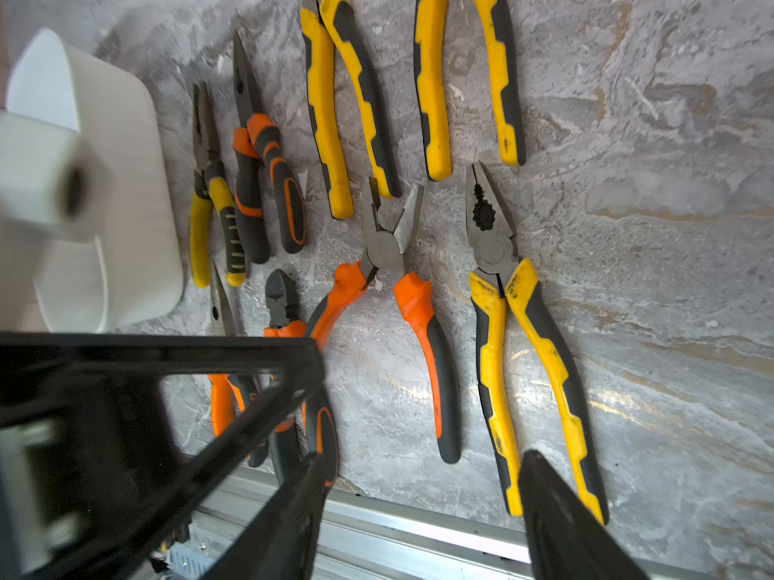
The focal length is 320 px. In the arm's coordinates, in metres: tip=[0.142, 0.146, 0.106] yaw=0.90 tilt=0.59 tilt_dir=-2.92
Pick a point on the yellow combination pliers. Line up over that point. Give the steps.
Yellow combination pliers: at (492, 249)
Going straight down, the gripper lands at: (507, 370)
Gap right in the picture ~ -0.008 m
Gap up in the picture ~ 0.060 m
Picture right, in the arm's axes = (cos(yaw), sin(yaw)) = (cos(0.90), sin(0.90)) = (0.622, 0.783)
Picture up, in the arm's axes = (-sin(yaw), cos(yaw)) = (-0.783, 0.622)
Move = gap right * picture right + gap up * picture up = -0.008 * (0.622, 0.783) + 0.060 * (-0.783, 0.622) = (-0.052, 0.031) m
Target = tip + move = (0.142, 0.146) + (-0.052, 0.031) = (0.090, 0.177) m
Length of the move = sqrt((-0.052)**2 + 0.031**2) = 0.061 m
Lined up before the move (within 0.02 m)? 0.061 >= 0.02, so no
